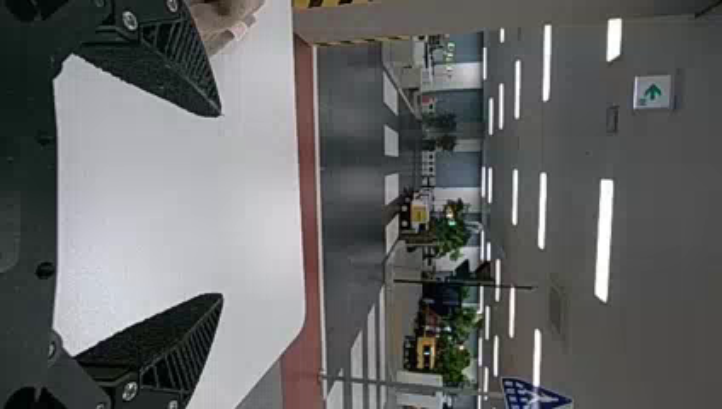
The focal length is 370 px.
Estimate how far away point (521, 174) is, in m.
7.935
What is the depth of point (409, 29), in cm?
265.1
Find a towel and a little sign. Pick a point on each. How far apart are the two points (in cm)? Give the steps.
Towel: at (223, 17), depth: about 32.9 cm
Little sign: at (653, 87), depth: about 263.3 cm
Offset in the image plane: about 228.5 cm
Depth offset = 263.3 - 32.9 = 230.4 cm
Total distance = sqrt(offset in the image plane^2 + depth offset^2) = sqrt(228.5^2 + 230.4^2) = 324.5 cm
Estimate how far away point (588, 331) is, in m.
4.231
